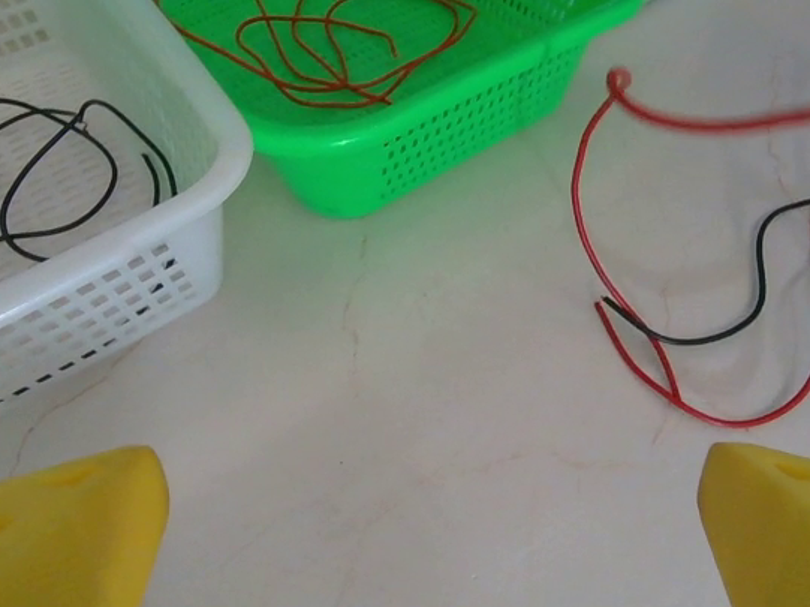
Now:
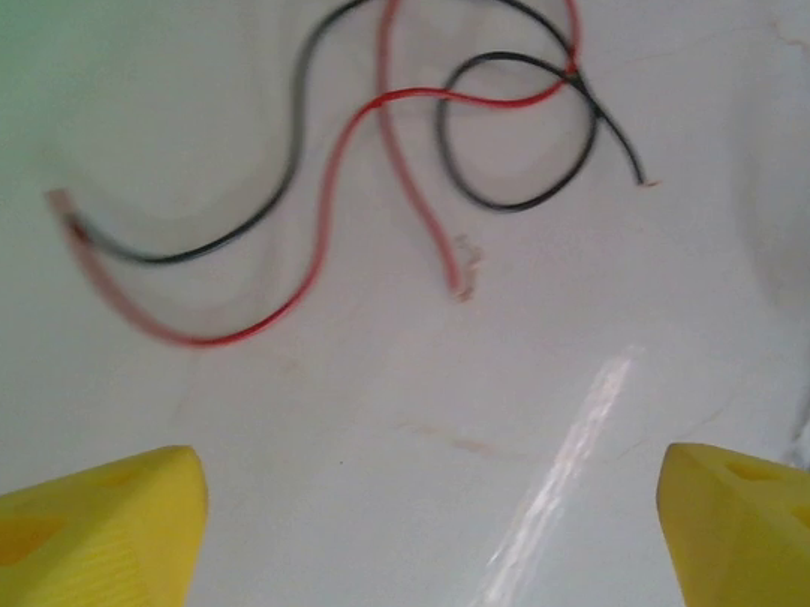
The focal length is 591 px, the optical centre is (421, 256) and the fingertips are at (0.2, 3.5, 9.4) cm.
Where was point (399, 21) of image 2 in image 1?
out of view
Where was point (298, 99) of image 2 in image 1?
[759, 255]
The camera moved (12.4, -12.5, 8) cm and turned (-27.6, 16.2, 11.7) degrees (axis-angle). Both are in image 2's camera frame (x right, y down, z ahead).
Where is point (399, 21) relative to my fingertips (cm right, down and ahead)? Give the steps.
Same point in image 1: out of view, so can't triangulate
Estimated depth ~ 25.2 cm
Right of the camera = (x - centre x) * depth / focal length = (399 - 421) * 25.2 / 591 = -0.9 cm
Down from the camera = (y - centre y) * depth / focal length = (21 - 256) * 25.2 / 591 = -10.0 cm
Offset = (right, down, depth) - fingertips = (-0.9, -10.0, 25.2) - (0.2, 3.5, 9.4) = (-1.1, -13.5, 15.8) cm
Between the fingers? no
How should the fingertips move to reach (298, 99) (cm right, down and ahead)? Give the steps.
Same point in image 1: (759, 255)
Lens distortion: small
Without the rotation = (759, 255) rotated by (27.6, -16.2, -11.7) degrees = (557, -93)
Shift in x = 557 - 298 = 259 px
Pixels from centre = 557 - 421 = 136 px
Depth = (focal length * move right - pixels from centre * move ahead) / shift = (591 * 12.4 - 136 * 8) / 259 = (7328.4 - 1088) / 259 = 6240.4 / 259 = 24.1 cm
Right of the camera = (x - centre x) * depth / focal length = (298 - 421) * 24.1 / 591 = -5.0 cm
Down from the camera = (y - centre y) * depth / focal length = (99 - 256) * 24.1 / 591 = -6.4 cm
Offset = (right, down, depth) - fingertips = (-5.0, -6.4, 24.1) - (0.2, 3.5, 9.4) = (-5.2, -9.9, 14.7) cm
Between the fingers? no
